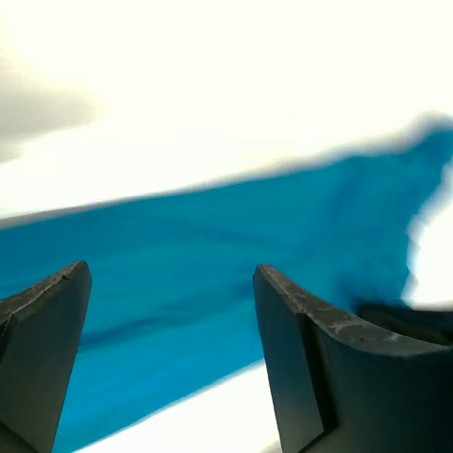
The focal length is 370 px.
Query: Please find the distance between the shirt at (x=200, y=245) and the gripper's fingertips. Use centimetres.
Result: approx. 12.8 cm
